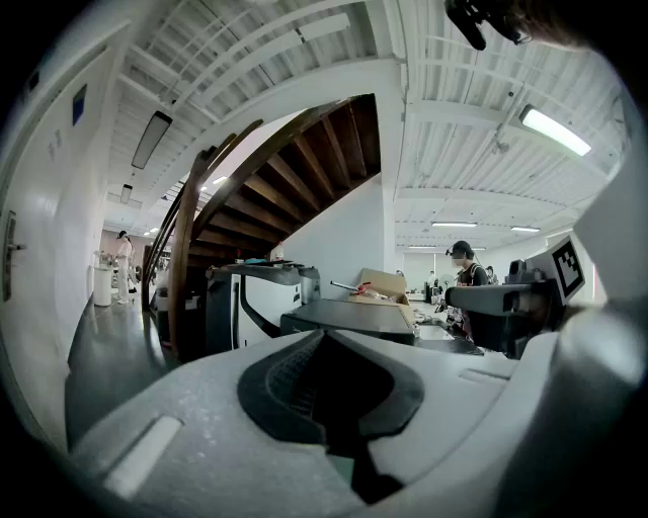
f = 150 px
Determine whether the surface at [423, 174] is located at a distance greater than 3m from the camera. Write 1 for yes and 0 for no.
0

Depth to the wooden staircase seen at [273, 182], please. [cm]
148.7cm.

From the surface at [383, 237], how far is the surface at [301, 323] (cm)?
178.0cm.

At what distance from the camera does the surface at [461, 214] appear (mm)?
3112mm.

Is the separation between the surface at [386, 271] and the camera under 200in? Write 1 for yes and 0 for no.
1

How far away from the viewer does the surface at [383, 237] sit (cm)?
205.4cm.

